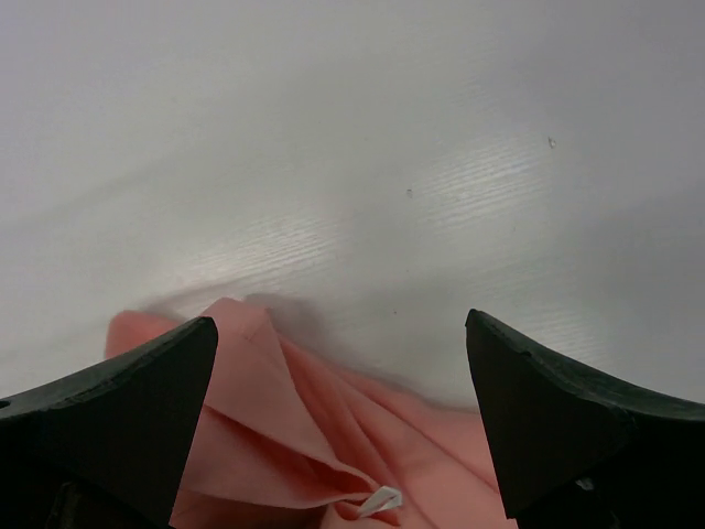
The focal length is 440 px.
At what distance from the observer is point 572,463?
77 millimetres

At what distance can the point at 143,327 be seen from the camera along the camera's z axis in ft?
0.988

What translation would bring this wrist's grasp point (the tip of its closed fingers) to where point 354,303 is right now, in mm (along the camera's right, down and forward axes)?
(5, 4, 136)

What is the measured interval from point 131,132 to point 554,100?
0.280 metres

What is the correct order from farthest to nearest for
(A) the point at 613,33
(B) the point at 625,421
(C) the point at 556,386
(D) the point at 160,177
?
(D) the point at 160,177, (A) the point at 613,33, (C) the point at 556,386, (B) the point at 625,421

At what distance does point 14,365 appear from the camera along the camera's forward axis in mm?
339

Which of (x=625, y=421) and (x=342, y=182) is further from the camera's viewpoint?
(x=342, y=182)

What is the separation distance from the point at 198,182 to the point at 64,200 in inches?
4.35

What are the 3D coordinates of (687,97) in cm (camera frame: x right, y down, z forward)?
(18.8, -9.6, 24.3)

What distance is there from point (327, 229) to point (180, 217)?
0.346ft

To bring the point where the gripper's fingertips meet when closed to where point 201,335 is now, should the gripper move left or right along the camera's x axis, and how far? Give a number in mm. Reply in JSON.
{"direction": "left", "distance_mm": 42}

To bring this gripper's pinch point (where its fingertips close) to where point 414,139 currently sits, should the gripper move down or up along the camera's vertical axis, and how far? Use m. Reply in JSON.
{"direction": "up", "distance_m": 0.099}

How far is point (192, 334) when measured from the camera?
0.127 metres

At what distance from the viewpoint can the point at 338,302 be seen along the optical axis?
0.940ft

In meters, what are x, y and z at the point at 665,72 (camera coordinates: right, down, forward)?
(0.176, -0.111, 0.244)

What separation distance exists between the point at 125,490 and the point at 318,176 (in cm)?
22.2

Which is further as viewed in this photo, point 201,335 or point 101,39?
point 101,39

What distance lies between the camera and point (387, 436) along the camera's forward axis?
0.270 metres

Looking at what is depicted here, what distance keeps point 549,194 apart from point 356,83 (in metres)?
0.137

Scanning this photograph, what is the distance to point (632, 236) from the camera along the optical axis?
252mm

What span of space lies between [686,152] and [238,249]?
0.278 m

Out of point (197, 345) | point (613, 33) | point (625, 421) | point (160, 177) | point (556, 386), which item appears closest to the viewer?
point (625, 421)

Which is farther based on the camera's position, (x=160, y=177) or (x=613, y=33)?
(x=160, y=177)

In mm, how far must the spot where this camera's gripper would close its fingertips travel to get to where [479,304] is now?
147

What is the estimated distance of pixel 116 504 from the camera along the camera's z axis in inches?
3.43

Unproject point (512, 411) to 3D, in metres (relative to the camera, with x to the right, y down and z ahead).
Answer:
(0.038, 0.035, 0.105)

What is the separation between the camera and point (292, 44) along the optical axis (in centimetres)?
28.1
